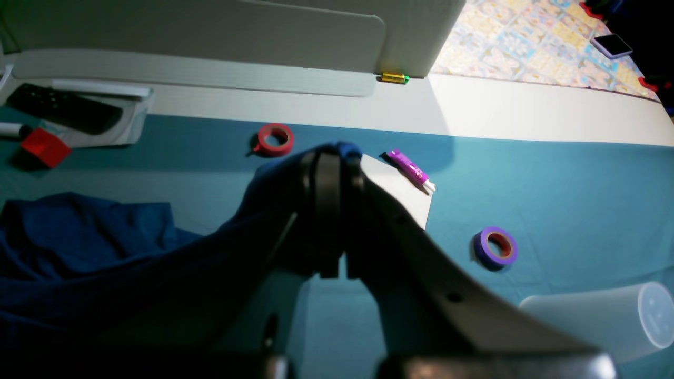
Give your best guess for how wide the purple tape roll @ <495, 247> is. 0.057m
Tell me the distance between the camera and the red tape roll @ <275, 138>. 0.412m
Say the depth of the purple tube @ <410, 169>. 0.419m
